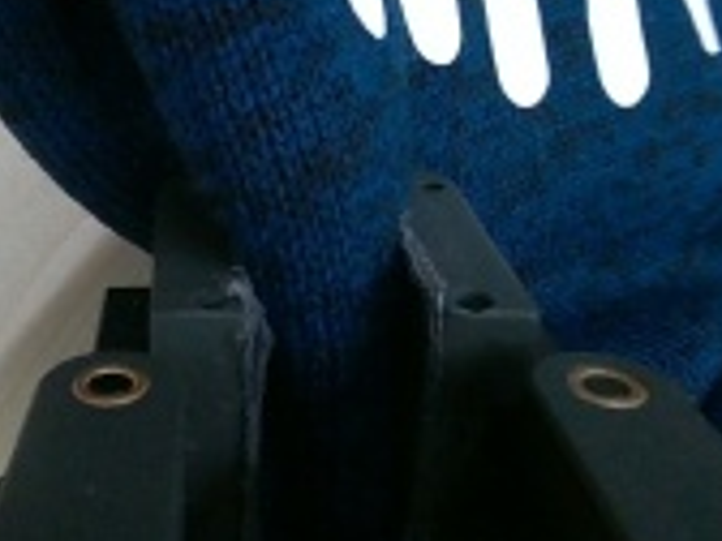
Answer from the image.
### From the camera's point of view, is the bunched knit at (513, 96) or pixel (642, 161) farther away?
pixel (642, 161)

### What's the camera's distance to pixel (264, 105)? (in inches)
3.3 inches

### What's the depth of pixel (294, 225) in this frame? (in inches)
3.4 inches

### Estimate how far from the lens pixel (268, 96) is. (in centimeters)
8.4 centimeters

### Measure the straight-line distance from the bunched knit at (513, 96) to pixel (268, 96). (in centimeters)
6.4 centimeters

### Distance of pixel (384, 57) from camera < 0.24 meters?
yep

